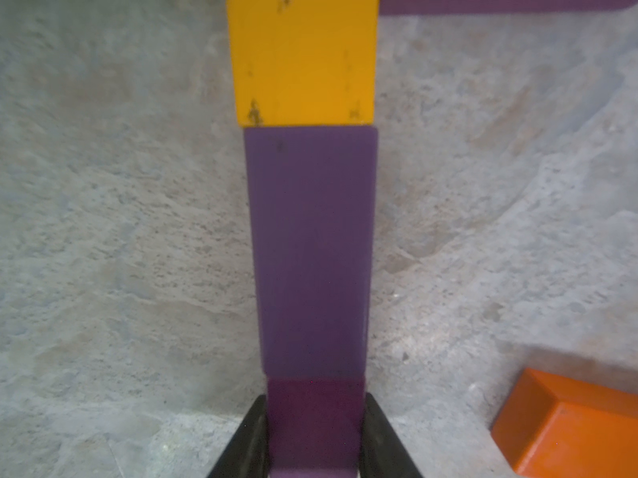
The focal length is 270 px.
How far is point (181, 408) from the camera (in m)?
0.095
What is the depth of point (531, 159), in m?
0.070
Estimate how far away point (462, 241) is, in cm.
7.6
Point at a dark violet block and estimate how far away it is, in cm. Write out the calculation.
Position in the image: (315, 409)
Endpoints: (268, 428), (361, 428)
Size in pixels = 361 - 268 = 93 px
Physical size ≈ 2.7 cm
Distance from the camera = focal length × physical size / size in pixels = 270 × 2.7 / 93 = 7.8 cm
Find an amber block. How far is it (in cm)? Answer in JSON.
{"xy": [572, 429], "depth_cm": 8.0}
